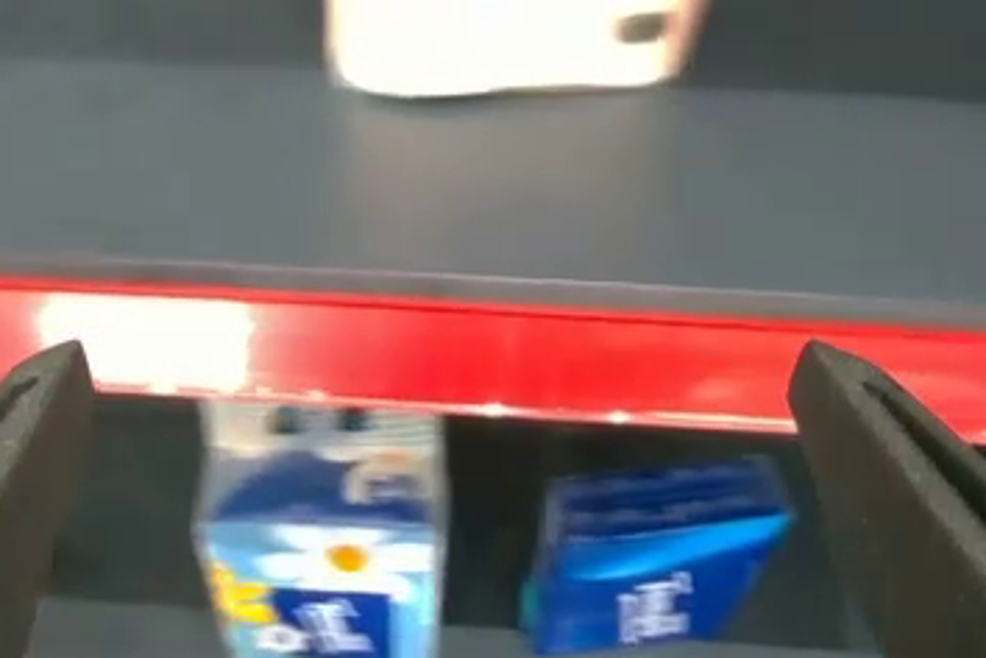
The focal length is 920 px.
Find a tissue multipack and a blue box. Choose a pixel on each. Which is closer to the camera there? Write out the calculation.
Tissue multipack: pixel (321, 533), depth ≈ 51.0 cm
Blue box: pixel (661, 539), depth ≈ 56.8 cm
Compare the depths: 51.0 < 56.8
Answer: tissue multipack
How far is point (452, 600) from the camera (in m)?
0.702
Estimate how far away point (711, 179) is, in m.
0.353
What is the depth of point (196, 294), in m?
0.318
